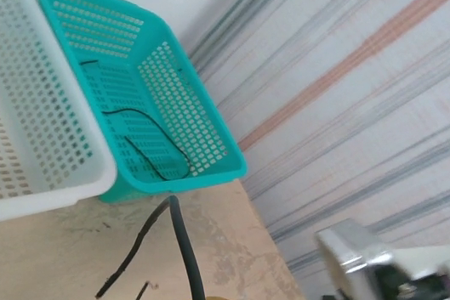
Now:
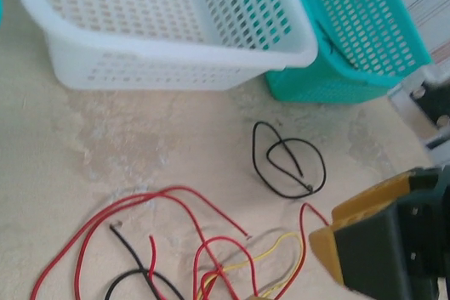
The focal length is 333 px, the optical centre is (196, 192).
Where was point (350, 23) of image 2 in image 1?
[176, 116]
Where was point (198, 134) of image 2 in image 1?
[8, 261]
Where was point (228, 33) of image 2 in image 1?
[40, 150]
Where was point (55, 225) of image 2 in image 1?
out of view
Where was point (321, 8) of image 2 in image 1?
[152, 102]
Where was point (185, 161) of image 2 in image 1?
out of view
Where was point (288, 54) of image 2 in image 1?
[81, 188]
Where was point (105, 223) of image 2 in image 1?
out of view
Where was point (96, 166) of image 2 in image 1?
out of view
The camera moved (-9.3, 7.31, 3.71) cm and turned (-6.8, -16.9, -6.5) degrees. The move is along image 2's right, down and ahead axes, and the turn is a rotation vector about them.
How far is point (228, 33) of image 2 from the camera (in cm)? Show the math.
Same point in image 1: (40, 150)
Lens distortion: small
Corrected for the turn = (40, 150) rotated by (6.8, 16.9, 6.5) degrees = (153, 103)
Disparity in x = 153 − 228 = -75 px
Pixels from centre = 153 − 196 = -43 px
Depth = (focal length × move right − pixels from centre × move ahead) ÷ disparity = (333 × (-9.3) − (-43) × 3.71) ÷ (-75) = (-3096.9 − (-159.53)) ÷ (-75) = -2937.37 ÷ (-75) = 39.2 cm
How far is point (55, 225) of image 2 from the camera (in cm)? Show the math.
Same point in image 1: out of view, so can't triangulate
Estimated depth ≈ 25.2 cm
